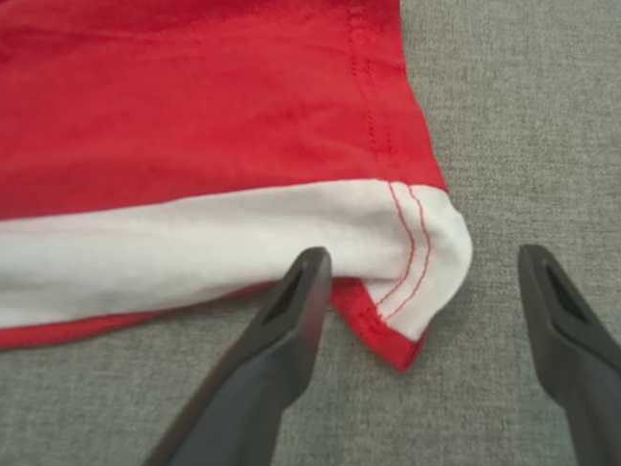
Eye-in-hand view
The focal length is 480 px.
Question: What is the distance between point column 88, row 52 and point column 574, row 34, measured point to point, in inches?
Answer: ~6.5 in

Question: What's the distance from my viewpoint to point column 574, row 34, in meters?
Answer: ~0.160 m

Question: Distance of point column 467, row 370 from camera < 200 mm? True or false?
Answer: true

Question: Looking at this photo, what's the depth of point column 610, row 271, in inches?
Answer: ~4.4 in

